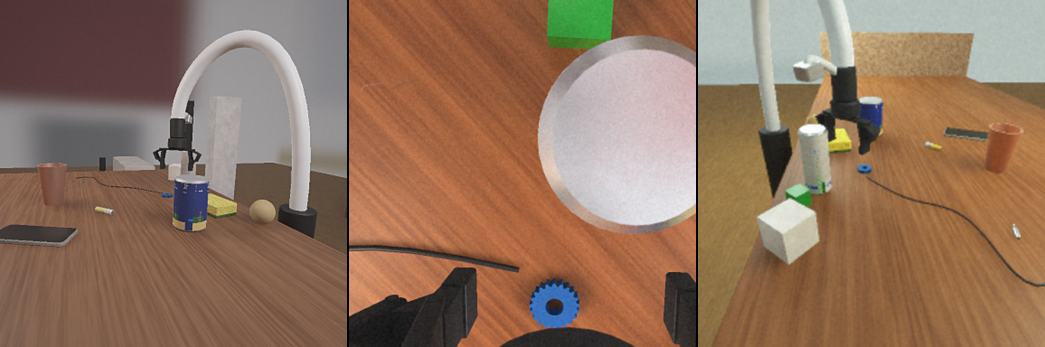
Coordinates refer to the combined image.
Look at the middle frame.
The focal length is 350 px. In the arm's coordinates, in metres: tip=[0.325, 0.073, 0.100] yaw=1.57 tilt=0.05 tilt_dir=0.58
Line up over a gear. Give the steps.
Gear: pixel (551, 314)
Spot straight below the gripper: (568, 234)
Offset right in the image ≈ -0.010 m
Offset up in the image ≈ -0.054 m
Image right, in the arm's axes = (cos(yaw), sin(yaw)) = (cos(1.57), sin(1.57)) = (0.001, 1.000)
Image up, in the arm's axes = (-sin(yaw), cos(yaw)) = (-1.000, 0.001)
Move = offset right × image right + offset up × image up = -0.010 × (0.001, 1.000) + (-0.054) × (-1.000, 0.001) = (0.054, -0.010) m
New position = tip + move = (0.325, 0.073) + (0.054, -0.010) = (0.379, 0.063) m
Length of the move = √(0.054² + (-0.010)²) = 0.055 m
Lined up to begin with (within 0.02 m)? 0.055 ≥ 0.02, so no
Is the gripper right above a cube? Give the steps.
Cube: pixel (578, 23)
Spot straight below the gripper: (568, 234)
Offset right in the image ≈ 0.004 m
Offset up in the image ≈ 0.126 m
Image right, in the arm's axes = (cos(yaw), sin(yaw)) = (cos(1.57), sin(1.57)) = (0.001, 1.000)
Image up, in the arm's axes = (-sin(yaw), cos(yaw)) = (-1.000, 0.001)
Move = offset right × image right + offset up × image up = 0.004 × (0.001, 1.000) + 0.126 × (-1.000, 0.001) = (-0.126, 0.004) m
New position = tip + move = (0.325, 0.073) + (-0.126, 0.004) = (0.199, 0.077) m
Length of the move = √((-0.126)² + 0.004²) = 0.126 m
Lined up (within 0.02 m)? 0.126 ≥ 0.02, so no
